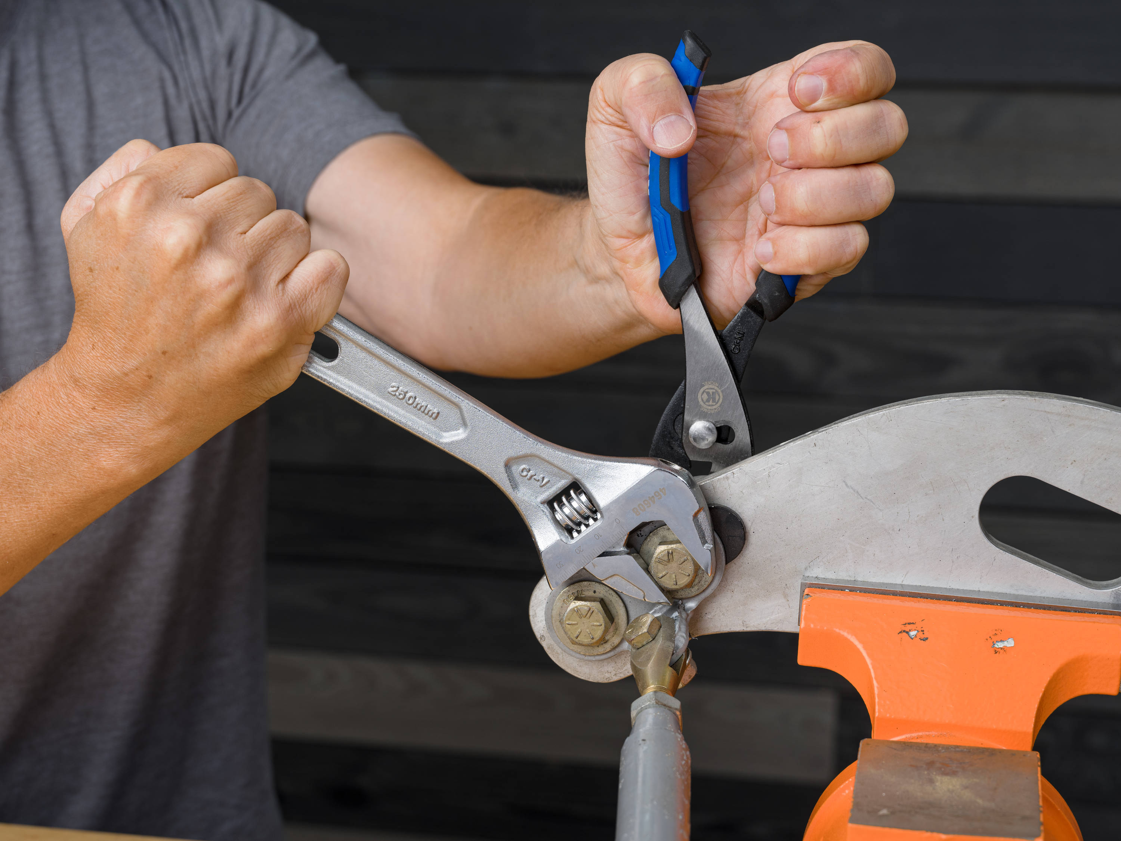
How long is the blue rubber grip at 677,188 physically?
around 4.4 inches

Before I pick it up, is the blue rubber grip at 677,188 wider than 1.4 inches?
no

